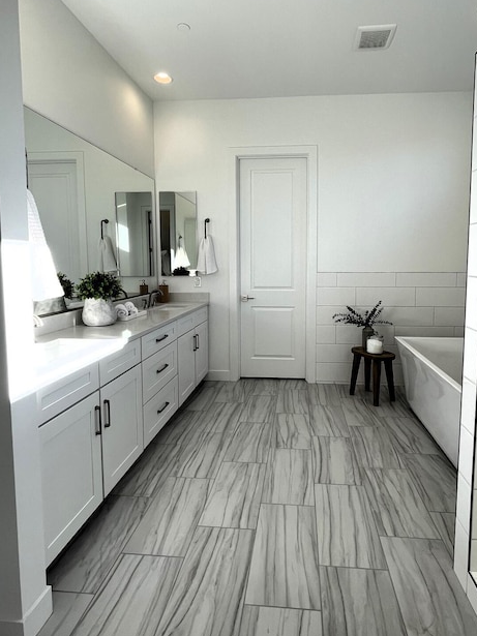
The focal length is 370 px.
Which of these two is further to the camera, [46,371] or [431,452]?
[431,452]

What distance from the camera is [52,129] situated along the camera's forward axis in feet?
7.19

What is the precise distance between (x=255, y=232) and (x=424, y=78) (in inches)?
80.7

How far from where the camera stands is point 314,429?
9.25 feet

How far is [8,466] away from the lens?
1.25m

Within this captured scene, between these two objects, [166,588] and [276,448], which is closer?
[166,588]

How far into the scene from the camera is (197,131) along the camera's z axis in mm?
3666

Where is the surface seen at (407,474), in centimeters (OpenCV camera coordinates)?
(100, 91, 222)

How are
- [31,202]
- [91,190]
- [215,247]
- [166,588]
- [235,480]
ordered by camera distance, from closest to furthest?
[166,588], [31,202], [235,480], [91,190], [215,247]

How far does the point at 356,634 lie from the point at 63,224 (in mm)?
2404

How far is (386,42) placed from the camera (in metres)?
2.48

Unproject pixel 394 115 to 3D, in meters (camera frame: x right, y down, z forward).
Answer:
(1.50, -1.95, 3.33)

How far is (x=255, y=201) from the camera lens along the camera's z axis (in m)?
3.76

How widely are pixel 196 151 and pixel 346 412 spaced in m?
2.86

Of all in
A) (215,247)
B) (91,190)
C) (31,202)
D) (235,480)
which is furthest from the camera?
(215,247)

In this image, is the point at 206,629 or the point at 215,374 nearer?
the point at 206,629

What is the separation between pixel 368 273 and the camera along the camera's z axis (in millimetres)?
3605

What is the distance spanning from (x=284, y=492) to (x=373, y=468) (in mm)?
602

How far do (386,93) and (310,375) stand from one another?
113 inches

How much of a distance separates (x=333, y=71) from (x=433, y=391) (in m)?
2.65

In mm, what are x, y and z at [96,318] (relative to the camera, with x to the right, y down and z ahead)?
(-889, -13, 2451)

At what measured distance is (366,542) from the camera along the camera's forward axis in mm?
1710

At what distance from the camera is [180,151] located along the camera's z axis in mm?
3723
